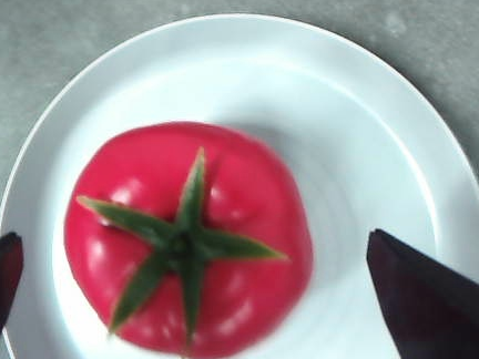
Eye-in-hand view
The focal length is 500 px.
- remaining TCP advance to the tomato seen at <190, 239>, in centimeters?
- 1.7cm from the fingertips.
